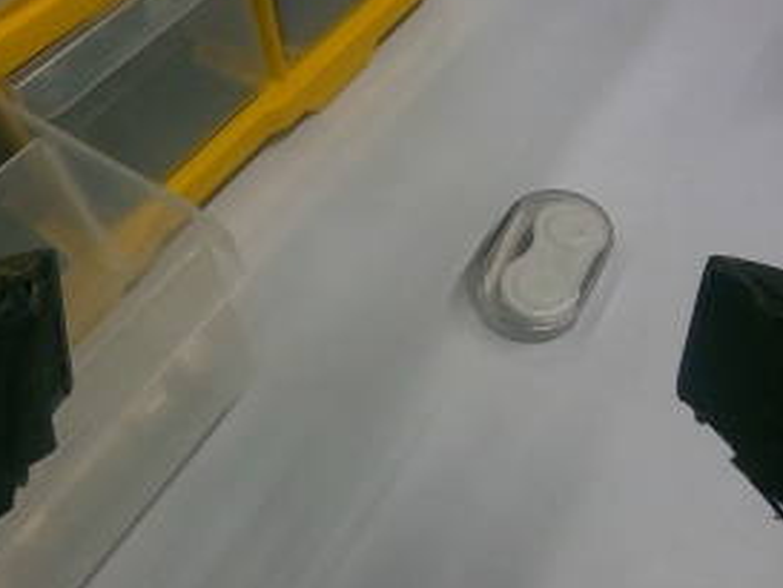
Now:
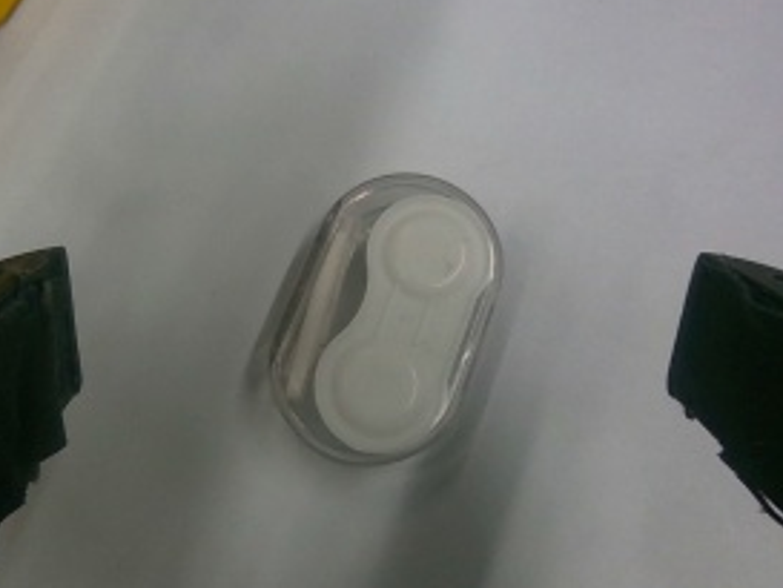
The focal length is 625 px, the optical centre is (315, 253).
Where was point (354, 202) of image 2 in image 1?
[527, 201]
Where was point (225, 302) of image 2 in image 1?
[440, 257]
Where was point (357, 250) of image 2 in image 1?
[528, 225]
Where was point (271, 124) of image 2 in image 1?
[473, 174]
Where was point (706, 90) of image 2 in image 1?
[746, 181]
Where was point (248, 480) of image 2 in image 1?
[449, 346]
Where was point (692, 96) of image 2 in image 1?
[737, 183]
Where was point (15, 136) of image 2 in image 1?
[320, 166]
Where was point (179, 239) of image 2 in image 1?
[414, 224]
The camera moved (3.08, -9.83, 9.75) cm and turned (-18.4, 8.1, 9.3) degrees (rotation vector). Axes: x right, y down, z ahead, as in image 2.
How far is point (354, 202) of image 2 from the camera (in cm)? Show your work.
Same point in image 1: (527, 201)
Lens distortion: small
Without the rotation = (527, 201) rotated by (18.4, -8.1, -9.3) degrees = (418, -37)
Shift in y = -37 - 202 = -239 px
Pixels from centre = -37 - 253 = -290 px
Depth = (focal length × move down - pixels from centre × move ahead) / shift = (625 × (-9.83) - (-290) × 9.75) / (-239) = (-6143.75 - (-2827.5)) / (-239) = -3316.25 / (-239) = 13.9 cm
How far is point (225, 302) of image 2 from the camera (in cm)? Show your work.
Same point in image 1: (440, 257)
Lens distortion: small
Without the rotation = (440, 257) rotated by (18.4, -8.1, -9.3) degrees = (336, 38)
Shift in y = 38 - 302 = -264 px
Pixels from centre = 38 - 253 = -215 px
Depth = (focal length × move down - pixels from centre × move ahead) / shift = (625 × (-9.83) - (-215) × 9.75) / (-264) = (-6143.75 - (-2096.25)) / (-264) = -4047.5 / (-264) = 15.3 cm
